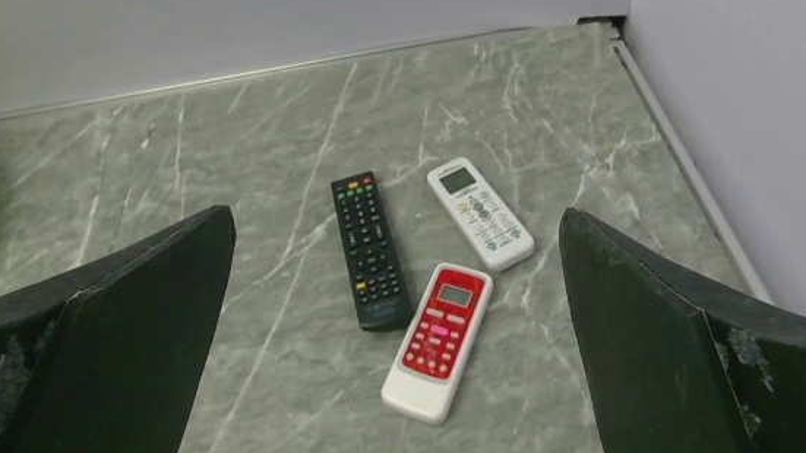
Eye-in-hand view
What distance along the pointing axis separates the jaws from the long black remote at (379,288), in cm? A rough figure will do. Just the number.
15
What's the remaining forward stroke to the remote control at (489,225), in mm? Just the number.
208
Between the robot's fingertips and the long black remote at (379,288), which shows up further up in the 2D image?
the robot's fingertips
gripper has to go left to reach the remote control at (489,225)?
nope
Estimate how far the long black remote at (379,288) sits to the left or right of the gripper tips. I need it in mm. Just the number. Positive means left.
27
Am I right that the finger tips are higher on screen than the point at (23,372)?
yep
